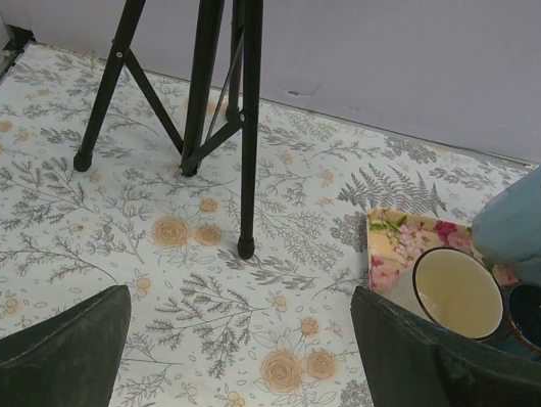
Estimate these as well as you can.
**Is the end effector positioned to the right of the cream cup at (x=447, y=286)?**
nope

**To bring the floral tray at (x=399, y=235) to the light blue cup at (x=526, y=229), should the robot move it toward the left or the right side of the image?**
right

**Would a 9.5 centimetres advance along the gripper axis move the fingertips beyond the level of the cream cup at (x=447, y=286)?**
nope

